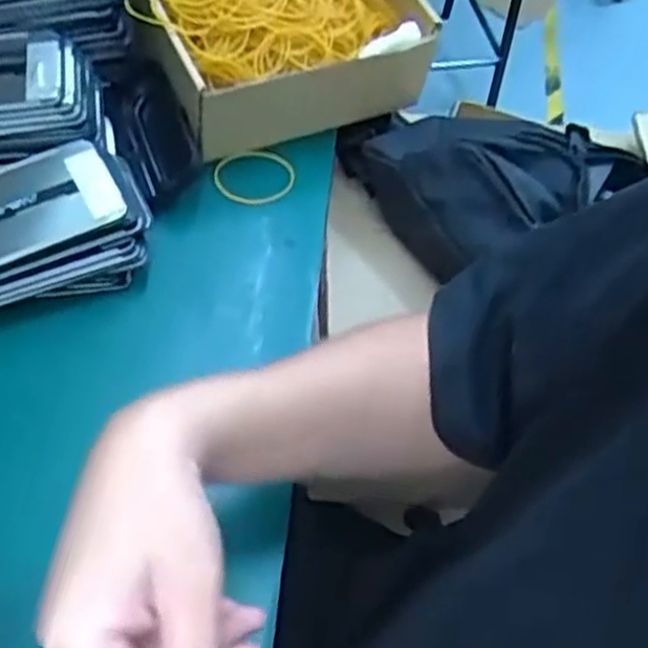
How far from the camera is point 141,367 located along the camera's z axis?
19.79 inches

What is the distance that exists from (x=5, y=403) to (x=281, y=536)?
0.646 feet

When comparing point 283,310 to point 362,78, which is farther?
point 362,78

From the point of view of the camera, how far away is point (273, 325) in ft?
1.696

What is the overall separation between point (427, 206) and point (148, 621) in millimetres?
405

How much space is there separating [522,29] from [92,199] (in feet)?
6.467

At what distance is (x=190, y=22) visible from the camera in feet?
1.828

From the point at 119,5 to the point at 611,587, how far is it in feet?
1.587

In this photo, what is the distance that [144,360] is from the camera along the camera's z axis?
503 mm

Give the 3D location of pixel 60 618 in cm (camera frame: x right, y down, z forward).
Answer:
(-9.5, 10.6, 25.8)

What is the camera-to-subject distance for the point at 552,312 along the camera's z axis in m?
0.364

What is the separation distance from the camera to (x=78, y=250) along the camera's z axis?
1.563 ft

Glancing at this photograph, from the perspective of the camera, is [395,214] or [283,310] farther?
[395,214]

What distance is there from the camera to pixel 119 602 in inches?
10.43

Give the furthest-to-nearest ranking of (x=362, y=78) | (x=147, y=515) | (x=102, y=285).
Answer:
(x=362, y=78) → (x=102, y=285) → (x=147, y=515)

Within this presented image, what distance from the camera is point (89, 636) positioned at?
0.846 ft

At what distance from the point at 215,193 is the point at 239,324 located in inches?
4.46

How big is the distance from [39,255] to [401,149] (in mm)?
282

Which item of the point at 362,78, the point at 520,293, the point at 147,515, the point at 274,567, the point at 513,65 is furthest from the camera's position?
the point at 513,65

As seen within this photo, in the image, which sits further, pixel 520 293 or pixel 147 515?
pixel 520 293

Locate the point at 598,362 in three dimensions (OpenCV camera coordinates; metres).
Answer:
(0.107, 0.016, 0.321)

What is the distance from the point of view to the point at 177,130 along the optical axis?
0.551 meters

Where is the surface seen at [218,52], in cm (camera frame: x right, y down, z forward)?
(-7.7, -19.1, 55.8)
